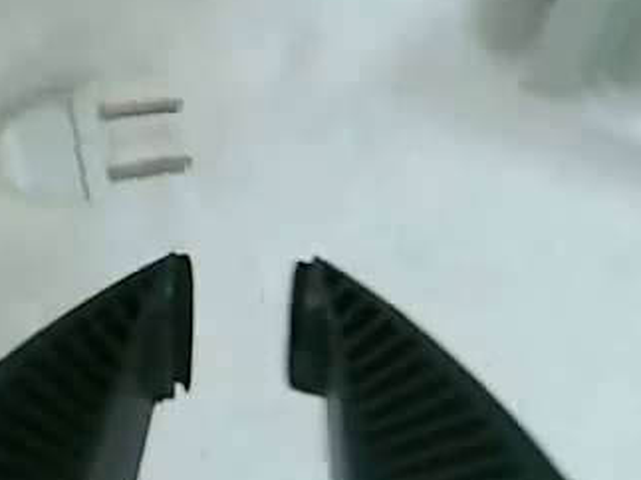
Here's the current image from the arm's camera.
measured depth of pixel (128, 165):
17.2 centimeters.
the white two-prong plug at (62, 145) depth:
16.8 centimeters.
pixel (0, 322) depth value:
17.8 centimeters.
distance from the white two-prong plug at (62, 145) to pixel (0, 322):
3.9 centimeters.
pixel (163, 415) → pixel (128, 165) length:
5.4 centimeters.
